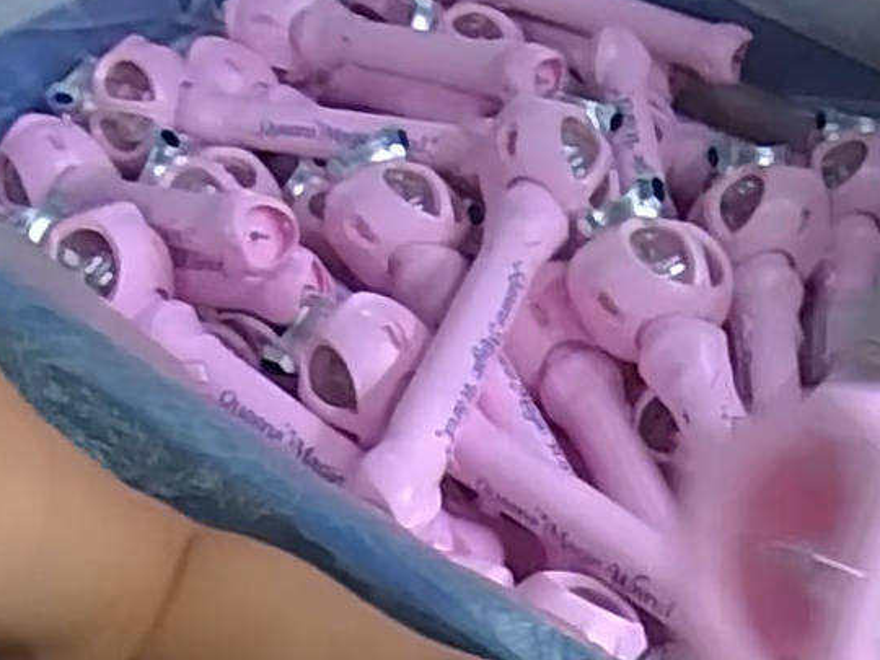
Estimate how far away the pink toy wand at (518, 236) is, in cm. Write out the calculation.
Edges: (575, 102), (374, 500)
Physical size ≈ 25.7 cm
Size in the image = √((575 - 374)² + (500 - 102)²) = 446 px
Focal length ≈ 1090 px
Distance = focal length · physical size / size in the image = 1090 · 25.7 / 446 = 62.8 cm
